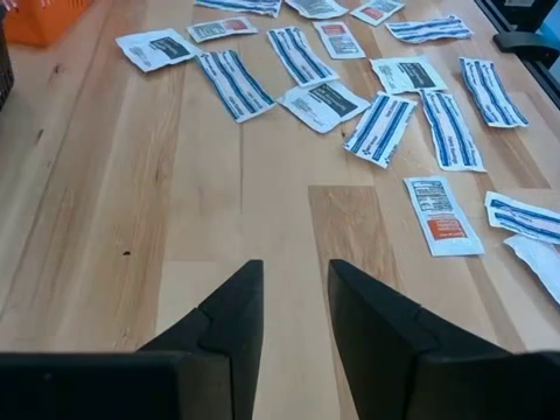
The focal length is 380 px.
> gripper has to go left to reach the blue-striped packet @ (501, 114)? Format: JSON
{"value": false}
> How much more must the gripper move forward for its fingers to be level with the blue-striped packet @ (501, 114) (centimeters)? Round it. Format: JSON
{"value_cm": 22}
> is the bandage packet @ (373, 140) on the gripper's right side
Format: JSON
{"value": true}
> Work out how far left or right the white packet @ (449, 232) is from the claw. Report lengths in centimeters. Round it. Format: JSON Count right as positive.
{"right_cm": 11}
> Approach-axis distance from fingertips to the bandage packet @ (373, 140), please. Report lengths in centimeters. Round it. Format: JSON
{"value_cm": 18}
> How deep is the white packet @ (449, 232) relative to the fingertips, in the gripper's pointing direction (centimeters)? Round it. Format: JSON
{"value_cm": 12}
